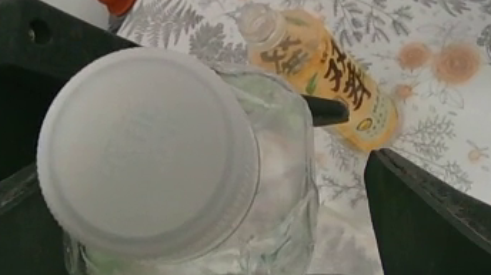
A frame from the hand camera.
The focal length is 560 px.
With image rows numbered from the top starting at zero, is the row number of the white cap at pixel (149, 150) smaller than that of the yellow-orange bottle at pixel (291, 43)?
no
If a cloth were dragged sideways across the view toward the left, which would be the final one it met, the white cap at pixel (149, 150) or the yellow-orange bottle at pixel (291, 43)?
the white cap
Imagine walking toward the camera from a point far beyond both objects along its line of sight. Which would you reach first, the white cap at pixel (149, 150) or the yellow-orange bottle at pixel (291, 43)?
the yellow-orange bottle
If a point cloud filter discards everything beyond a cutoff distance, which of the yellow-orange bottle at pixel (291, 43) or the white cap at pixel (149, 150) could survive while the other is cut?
the white cap
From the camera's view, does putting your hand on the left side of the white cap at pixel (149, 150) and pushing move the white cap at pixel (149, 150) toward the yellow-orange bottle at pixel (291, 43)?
yes
